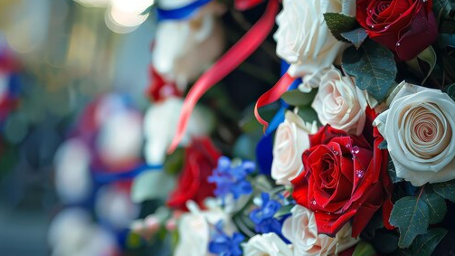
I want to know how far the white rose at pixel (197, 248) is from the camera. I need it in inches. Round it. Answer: 30
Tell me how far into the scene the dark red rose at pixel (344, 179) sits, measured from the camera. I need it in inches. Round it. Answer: 25
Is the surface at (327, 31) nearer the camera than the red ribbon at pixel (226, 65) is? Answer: Yes.
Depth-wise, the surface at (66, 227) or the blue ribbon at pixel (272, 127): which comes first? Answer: blue ribbon at pixel (272, 127)
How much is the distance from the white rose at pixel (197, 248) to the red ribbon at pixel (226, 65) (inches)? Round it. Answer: 6
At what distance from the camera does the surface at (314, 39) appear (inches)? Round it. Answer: 26
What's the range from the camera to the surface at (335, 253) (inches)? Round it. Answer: 26
